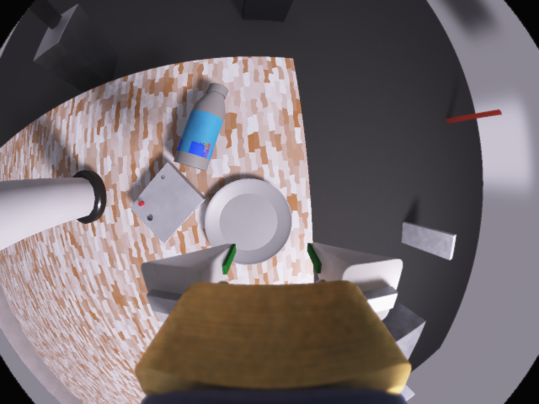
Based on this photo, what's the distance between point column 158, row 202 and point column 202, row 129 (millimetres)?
117 millimetres.
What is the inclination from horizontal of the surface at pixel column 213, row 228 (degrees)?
21 degrees.
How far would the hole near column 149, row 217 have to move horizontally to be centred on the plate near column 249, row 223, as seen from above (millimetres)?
147 millimetres.
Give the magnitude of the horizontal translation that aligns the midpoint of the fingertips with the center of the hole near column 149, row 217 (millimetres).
147 millimetres.
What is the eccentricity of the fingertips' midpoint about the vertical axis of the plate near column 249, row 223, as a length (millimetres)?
16 millimetres.
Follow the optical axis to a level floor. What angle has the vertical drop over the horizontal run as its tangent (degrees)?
77 degrees.
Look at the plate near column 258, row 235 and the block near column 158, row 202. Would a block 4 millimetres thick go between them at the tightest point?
Yes.
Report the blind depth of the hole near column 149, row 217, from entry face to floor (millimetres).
9 millimetres.
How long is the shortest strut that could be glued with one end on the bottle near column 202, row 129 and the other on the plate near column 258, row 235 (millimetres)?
32 millimetres.
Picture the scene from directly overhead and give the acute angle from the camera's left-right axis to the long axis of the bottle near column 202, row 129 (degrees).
73 degrees.
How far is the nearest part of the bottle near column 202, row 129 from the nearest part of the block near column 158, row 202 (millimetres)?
7 millimetres.
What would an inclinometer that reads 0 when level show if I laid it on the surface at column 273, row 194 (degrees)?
22 degrees.
